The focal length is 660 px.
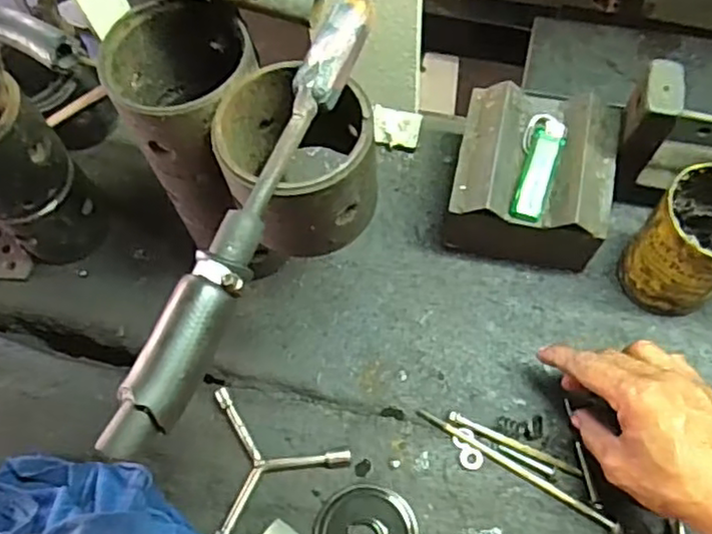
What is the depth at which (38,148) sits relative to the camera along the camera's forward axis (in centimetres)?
48.4

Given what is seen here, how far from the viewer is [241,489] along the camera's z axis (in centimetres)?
50.6

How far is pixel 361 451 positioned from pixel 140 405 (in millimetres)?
257

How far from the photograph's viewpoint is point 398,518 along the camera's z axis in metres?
0.490

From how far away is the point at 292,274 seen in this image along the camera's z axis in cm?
58.0

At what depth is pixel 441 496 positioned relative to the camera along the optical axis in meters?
0.495

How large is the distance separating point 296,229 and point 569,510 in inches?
11.69

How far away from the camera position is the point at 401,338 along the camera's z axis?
0.545 metres

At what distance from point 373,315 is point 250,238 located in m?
0.245

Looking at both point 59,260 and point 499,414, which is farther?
point 59,260

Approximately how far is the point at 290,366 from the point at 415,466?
0.129 metres

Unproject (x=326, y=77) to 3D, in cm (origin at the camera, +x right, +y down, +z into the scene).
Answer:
(-1.5, -9.9, 34.8)

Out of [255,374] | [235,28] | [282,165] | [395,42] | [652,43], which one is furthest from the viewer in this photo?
[652,43]

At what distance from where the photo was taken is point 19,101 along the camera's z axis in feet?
1.507

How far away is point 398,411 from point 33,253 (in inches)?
13.63

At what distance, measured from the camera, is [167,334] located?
0.998 feet

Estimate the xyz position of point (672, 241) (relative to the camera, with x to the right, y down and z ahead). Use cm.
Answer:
(22.1, -1.7, 45.9)

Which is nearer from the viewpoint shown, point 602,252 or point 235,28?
point 235,28

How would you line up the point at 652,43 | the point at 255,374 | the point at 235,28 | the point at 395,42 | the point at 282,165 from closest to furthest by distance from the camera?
the point at 282,165, the point at 235,28, the point at 255,374, the point at 395,42, the point at 652,43

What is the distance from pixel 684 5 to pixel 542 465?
1671 mm

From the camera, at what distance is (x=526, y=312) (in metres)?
0.549

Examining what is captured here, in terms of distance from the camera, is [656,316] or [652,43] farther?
[652,43]

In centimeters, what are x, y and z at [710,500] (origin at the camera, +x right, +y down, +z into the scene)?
(20.7, 13.6, 38.0)
